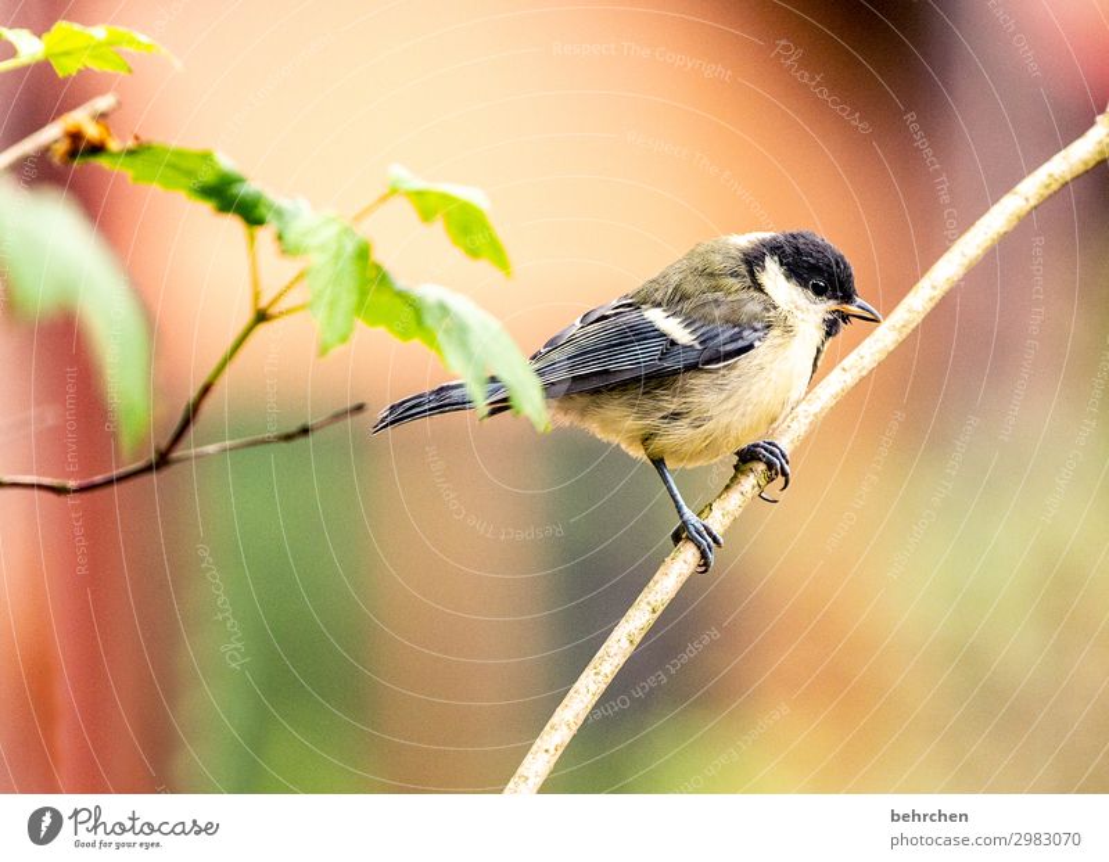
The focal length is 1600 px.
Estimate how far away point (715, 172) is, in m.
0.386
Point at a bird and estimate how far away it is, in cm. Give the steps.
Position in the image: (692, 359)
Edge pixels: (372, 430), (858, 297)
Span in the image = √((858 − 372)² + (430 − 297)²) = 504 px
Actual span ≈ 12.0 cm
Distance from the camera = focal length × actual span / span in the image = 1600 × 12.0 / 504 = 38.1 cm
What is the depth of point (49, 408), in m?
0.322
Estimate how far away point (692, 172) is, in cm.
38.7
